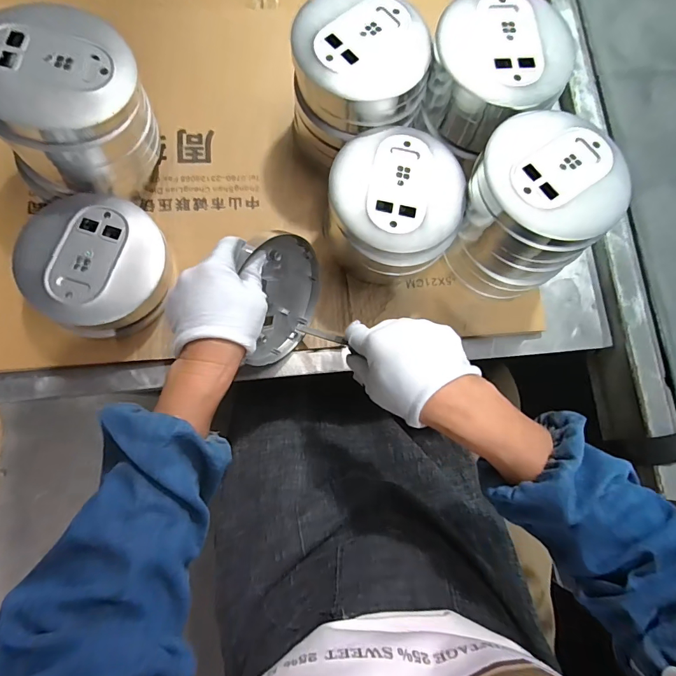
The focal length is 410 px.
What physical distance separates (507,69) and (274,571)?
1.705 feet

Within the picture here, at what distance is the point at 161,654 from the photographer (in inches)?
9.73

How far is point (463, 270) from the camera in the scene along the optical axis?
46.4cm

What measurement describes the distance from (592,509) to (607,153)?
297mm

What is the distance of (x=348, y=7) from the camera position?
38.3cm

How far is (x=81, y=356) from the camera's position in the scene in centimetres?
42.2

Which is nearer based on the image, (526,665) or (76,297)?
(526,665)

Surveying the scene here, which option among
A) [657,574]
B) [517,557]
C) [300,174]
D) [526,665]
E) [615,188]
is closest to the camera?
[526,665]

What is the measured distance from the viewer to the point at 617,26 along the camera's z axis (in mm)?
546

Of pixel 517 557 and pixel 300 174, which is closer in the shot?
pixel 517 557

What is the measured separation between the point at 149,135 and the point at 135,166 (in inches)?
1.37

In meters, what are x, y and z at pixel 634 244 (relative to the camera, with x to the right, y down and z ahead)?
(0.363, -0.114, 0.497)

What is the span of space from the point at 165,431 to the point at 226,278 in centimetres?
12.5

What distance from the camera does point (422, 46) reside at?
1.265 feet

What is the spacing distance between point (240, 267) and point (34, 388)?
0.265 m

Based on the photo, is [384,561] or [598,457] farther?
[384,561]

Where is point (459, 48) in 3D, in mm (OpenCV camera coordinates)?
(113, -269, 378)

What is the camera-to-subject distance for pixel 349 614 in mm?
336

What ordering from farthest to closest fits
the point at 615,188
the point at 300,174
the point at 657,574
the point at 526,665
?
1. the point at 300,174
2. the point at 615,188
3. the point at 657,574
4. the point at 526,665

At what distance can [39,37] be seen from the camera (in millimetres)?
344

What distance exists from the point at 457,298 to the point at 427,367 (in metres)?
0.196

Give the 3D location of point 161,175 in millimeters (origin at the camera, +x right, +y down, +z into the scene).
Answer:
(-204, -188, 471)

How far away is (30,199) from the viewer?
449 millimetres
